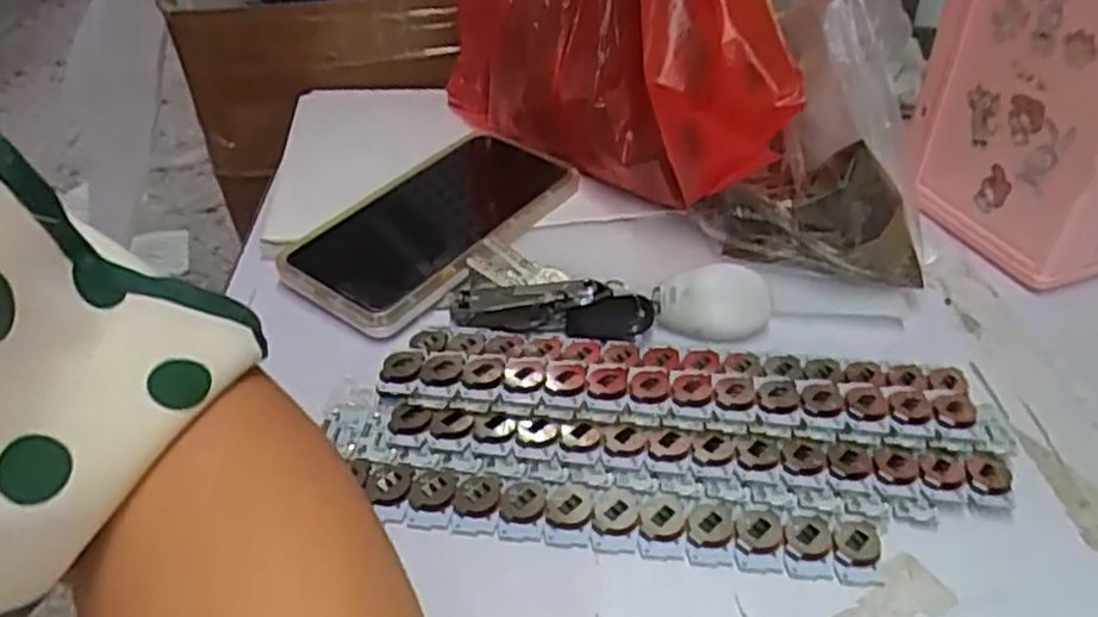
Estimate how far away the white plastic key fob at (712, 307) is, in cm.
40.0
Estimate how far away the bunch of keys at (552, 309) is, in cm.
39.3
